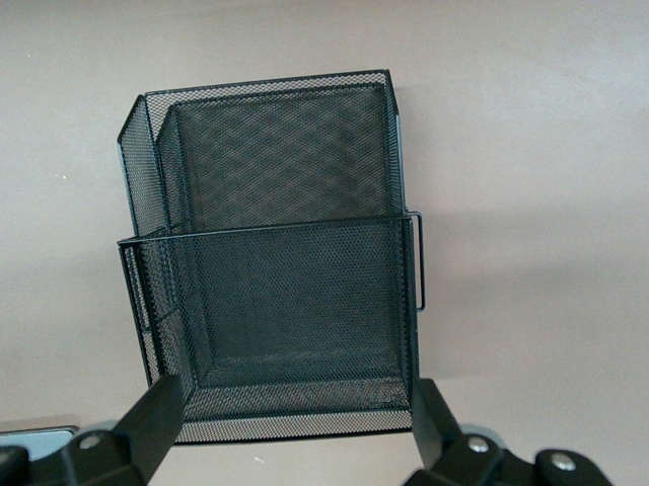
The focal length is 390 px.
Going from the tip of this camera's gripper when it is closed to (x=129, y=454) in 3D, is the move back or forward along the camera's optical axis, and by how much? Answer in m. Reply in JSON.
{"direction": "back", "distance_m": 0.053}

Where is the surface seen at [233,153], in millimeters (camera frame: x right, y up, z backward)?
(-109, 107, -460)

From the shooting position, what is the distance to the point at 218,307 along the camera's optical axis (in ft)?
1.611

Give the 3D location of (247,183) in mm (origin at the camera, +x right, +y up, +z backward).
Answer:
(-94, 73, -467)

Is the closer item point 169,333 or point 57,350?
point 169,333

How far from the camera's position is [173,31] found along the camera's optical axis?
43.6 cm

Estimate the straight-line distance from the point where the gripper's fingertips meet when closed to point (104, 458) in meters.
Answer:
0.079

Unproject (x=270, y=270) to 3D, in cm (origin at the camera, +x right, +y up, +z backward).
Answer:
(-6.9, -3.2, -48.0)

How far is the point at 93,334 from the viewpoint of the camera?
513 millimetres

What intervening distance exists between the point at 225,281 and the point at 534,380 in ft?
1.367

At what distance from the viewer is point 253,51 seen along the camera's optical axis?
0.437m

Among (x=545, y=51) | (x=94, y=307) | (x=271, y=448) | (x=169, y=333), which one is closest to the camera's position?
(x=169, y=333)

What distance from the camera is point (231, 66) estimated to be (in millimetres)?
442

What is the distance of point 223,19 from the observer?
0.432m

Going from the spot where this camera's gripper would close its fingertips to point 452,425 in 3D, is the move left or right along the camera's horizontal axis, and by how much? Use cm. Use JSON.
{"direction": "right", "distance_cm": 4.8}

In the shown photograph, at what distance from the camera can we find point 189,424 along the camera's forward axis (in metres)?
0.381

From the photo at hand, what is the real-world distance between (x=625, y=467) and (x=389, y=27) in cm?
64.2

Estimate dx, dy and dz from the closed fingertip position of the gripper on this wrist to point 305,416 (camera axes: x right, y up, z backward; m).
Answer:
(-0.010, -0.108, -0.216)

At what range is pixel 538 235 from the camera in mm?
468

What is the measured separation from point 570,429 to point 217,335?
483 millimetres

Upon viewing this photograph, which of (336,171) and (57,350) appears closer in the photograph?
(336,171)

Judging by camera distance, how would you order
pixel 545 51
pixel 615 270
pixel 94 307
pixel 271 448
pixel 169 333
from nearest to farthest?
1. pixel 169 333
2. pixel 545 51
3. pixel 615 270
4. pixel 94 307
5. pixel 271 448

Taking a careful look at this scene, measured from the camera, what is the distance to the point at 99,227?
484mm

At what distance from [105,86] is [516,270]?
1.750 feet

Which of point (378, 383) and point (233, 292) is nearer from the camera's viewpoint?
point (378, 383)

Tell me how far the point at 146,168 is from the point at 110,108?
0.471ft

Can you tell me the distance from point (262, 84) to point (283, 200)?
136 mm
